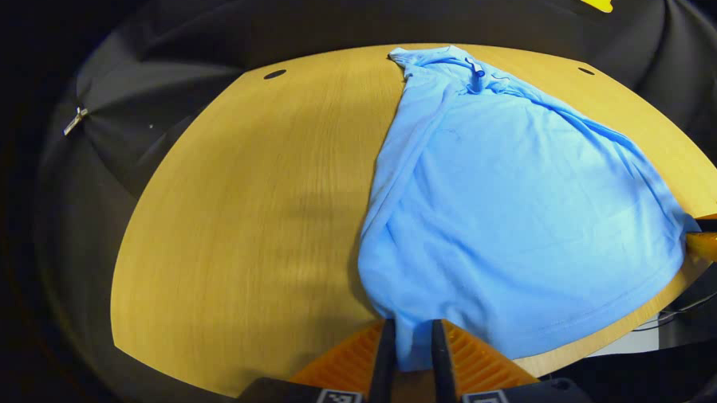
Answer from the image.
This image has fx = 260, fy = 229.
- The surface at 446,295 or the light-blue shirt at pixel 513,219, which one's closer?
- The surface at 446,295.
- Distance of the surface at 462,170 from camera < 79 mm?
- No.
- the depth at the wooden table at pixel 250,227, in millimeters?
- About 194 mm.
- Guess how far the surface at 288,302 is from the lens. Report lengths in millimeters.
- About 147 mm.
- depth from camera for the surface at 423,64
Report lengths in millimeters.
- About 359 mm.
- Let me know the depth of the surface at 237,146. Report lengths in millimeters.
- About 285 mm.
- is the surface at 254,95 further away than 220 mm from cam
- Yes.
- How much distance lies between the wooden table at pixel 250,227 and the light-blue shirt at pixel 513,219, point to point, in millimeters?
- About 200 mm.
